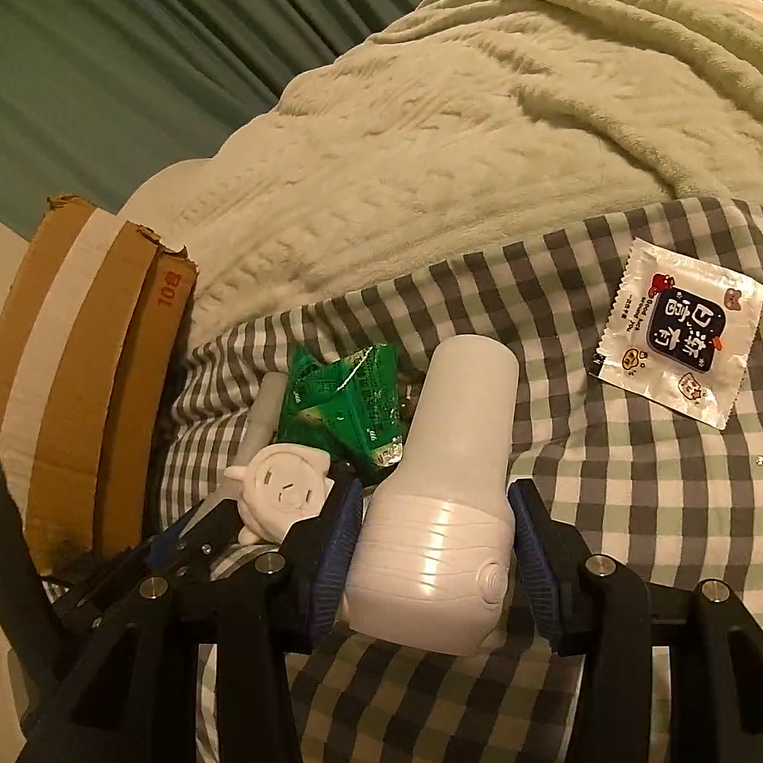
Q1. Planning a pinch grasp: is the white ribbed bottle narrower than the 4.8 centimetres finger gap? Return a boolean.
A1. True

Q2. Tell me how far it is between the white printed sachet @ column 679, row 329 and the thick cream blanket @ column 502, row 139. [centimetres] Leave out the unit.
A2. 14.5

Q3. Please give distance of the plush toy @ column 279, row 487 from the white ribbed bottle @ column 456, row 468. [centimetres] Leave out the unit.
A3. 9.8

